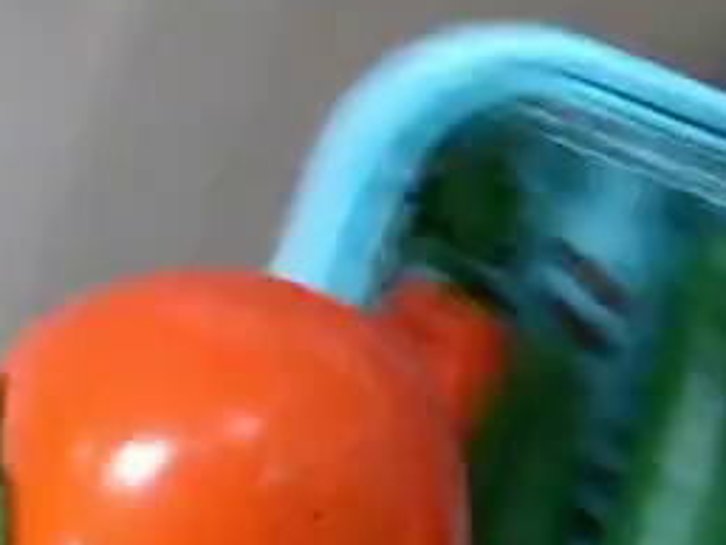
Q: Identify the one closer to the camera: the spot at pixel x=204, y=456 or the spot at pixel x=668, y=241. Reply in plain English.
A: Of the spot at pixel x=204, y=456 and the spot at pixel x=668, y=241, the one in front from the camera's view is the spot at pixel x=204, y=456.
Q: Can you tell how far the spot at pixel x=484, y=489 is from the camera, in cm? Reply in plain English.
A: In camera coordinates, the spot at pixel x=484, y=489 has a depth of 37.0 centimeters.
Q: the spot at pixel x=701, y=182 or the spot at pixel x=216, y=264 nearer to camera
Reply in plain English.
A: The spot at pixel x=701, y=182 and the spot at pixel x=216, y=264 differ in depth, and the closer of them is the spot at pixel x=701, y=182.
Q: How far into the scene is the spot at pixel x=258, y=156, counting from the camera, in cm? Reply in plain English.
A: The depth of the spot at pixel x=258, y=156 is 40.6 centimeters.
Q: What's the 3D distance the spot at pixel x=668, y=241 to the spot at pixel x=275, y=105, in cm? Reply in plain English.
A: The segment joining the spot at pixel x=668, y=241 and the spot at pixel x=275, y=105 has a length of 15.2 centimeters.
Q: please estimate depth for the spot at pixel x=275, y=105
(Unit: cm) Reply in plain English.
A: By my estimate, the spot at pixel x=275, y=105 is 40.3 centimeters from the camera.
